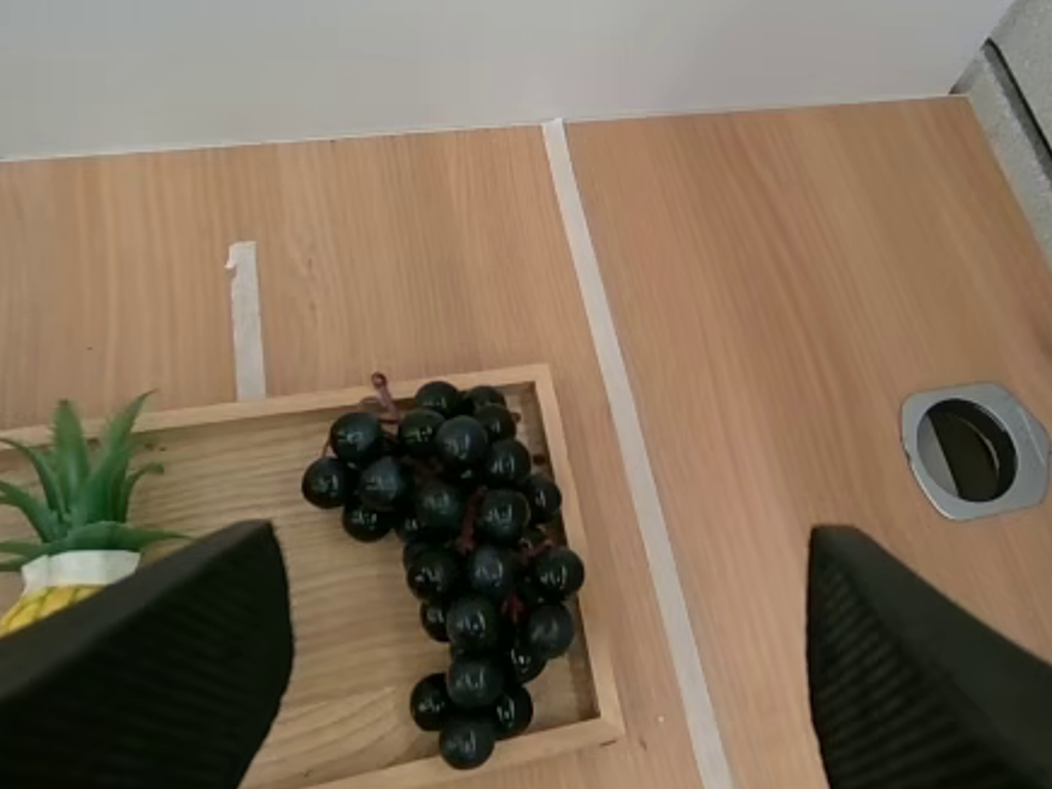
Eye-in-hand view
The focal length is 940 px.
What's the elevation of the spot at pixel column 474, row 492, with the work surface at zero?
Its height is 4.5 centimetres.
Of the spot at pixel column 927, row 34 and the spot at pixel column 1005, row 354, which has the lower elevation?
The spot at pixel column 1005, row 354 is lower.
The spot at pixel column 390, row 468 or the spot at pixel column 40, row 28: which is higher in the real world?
It's the spot at pixel column 40, row 28.
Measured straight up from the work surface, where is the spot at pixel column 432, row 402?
Its height is 4.1 centimetres.
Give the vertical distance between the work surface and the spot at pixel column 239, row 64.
It's 5.7 centimetres up.
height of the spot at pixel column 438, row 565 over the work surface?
It's 5.7 centimetres up.
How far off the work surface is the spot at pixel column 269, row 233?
It's 0.0 centimetres up.
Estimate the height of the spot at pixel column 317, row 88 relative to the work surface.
Its height is 3.8 centimetres.
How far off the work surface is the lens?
The camera is at 41.2 centimetres.
